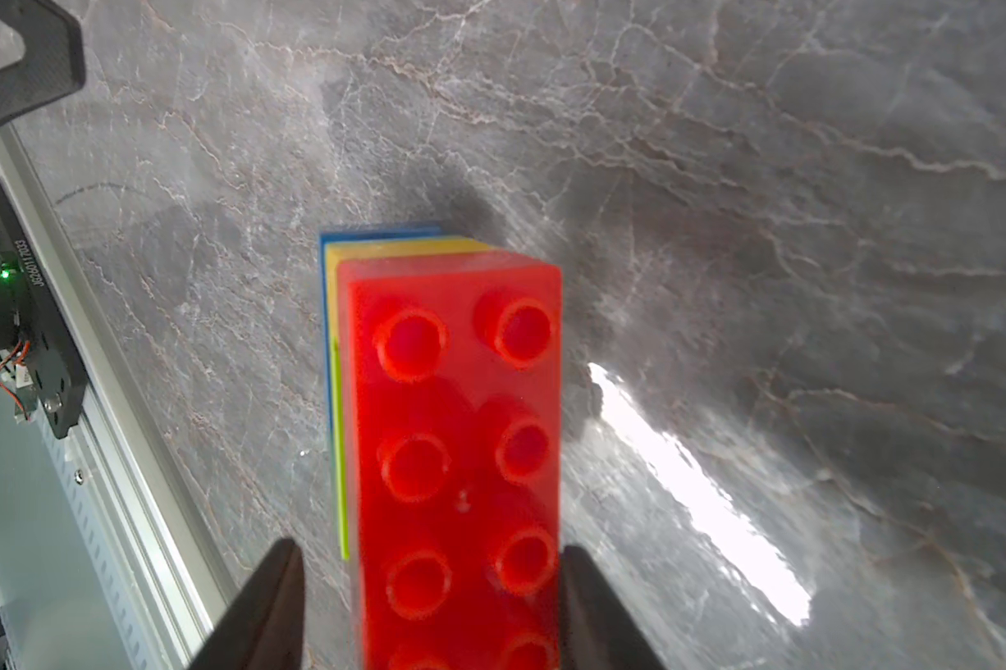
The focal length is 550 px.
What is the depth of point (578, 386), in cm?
13.7
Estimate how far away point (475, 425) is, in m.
0.084
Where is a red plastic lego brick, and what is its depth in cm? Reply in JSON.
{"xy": [449, 336], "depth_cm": 8.2}
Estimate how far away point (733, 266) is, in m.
0.112
